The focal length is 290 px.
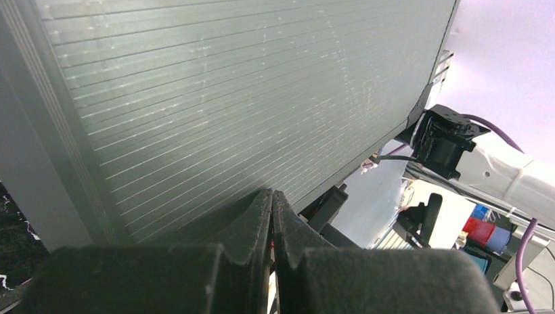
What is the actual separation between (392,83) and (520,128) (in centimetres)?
55.6

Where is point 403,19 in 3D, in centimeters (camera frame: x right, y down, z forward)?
(9.3, -10.1, 21.6)

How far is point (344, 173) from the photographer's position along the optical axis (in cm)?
23.7

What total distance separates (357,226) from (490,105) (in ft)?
1.288

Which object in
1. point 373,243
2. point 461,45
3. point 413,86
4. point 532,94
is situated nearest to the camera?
point 413,86

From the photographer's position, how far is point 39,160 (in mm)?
78

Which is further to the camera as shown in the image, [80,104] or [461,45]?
[461,45]

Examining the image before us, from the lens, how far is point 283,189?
0.176 meters

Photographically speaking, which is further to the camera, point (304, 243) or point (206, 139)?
point (206, 139)

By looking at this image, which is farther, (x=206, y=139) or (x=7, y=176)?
(x=206, y=139)

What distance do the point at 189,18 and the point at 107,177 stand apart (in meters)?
0.056

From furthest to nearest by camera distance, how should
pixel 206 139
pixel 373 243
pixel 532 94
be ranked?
pixel 373 243
pixel 532 94
pixel 206 139

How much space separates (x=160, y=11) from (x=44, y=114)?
0.137 ft

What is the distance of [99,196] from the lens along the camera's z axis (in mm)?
92

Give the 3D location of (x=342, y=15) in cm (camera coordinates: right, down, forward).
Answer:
(3.4, -7.5, 15.4)

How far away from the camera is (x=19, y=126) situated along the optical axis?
2.83 inches

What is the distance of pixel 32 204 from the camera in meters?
0.084

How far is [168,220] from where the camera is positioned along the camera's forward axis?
11.6 cm

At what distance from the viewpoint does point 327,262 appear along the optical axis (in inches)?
1.29

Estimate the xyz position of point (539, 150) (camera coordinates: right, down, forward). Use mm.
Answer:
(546, -13, 608)

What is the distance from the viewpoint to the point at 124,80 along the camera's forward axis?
0.085 m

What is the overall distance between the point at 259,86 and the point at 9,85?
8.3 cm

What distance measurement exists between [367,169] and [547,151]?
0.390 m
